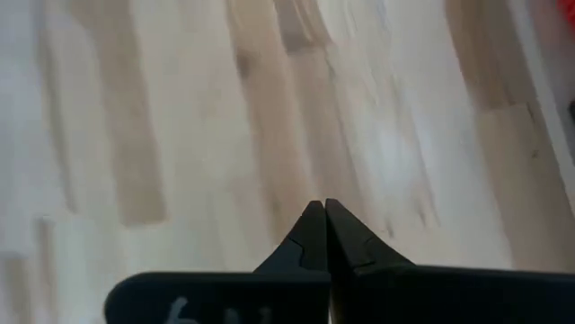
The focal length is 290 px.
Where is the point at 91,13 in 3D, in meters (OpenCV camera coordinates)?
(-0.198, -0.146, 0.282)

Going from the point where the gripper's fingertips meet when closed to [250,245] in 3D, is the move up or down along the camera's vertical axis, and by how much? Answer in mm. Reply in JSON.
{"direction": "down", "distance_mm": 50}

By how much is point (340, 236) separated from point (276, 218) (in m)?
0.169

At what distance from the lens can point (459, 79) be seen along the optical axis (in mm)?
223

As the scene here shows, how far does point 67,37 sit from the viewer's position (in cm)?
28.4

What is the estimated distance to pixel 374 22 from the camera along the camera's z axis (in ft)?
0.776

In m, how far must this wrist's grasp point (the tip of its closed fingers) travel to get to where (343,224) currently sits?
0.027

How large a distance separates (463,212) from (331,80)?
0.474 feet

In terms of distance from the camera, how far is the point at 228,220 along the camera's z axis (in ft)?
0.809

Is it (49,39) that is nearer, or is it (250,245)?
(250,245)

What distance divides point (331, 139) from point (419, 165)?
71 millimetres

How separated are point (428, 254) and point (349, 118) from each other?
4.75 inches

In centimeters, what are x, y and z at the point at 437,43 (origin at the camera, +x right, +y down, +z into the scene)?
(11.4, -9.4, 22.8)

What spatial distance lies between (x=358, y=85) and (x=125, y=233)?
0.795 ft

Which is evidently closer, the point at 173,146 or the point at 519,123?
the point at 519,123

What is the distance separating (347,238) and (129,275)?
258 millimetres

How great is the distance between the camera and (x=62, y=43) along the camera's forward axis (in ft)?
0.936

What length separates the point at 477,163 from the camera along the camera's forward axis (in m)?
0.218

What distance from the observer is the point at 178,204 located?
0.255 metres

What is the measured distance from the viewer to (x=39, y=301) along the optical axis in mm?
273

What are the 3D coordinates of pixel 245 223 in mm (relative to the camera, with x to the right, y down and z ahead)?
(-40, 51, 244)

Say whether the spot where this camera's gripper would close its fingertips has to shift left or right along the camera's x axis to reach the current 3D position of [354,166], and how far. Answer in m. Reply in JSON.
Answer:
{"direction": "right", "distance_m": 0.039}

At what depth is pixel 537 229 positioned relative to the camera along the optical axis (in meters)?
0.208

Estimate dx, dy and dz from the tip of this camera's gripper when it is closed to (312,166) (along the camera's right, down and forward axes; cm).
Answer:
(0.5, -1.6, 12.9)
